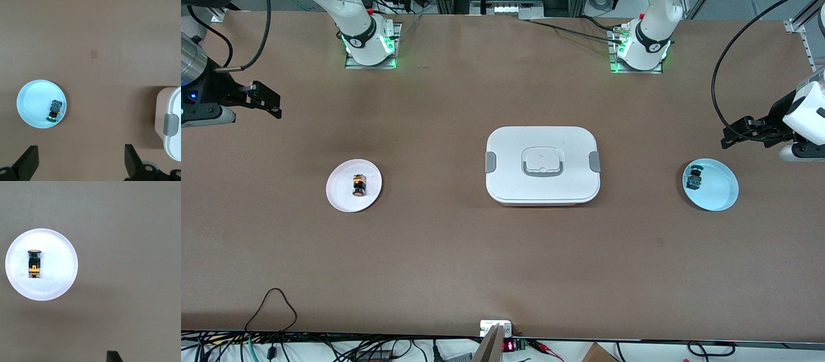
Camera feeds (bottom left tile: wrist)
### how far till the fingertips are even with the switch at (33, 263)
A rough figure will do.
Only counting the approach direction, the switch at (33, 263) is forward of the fingertip plane by 37cm.

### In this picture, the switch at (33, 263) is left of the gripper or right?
The lateral correction needed for the switch at (33, 263) is to the left.

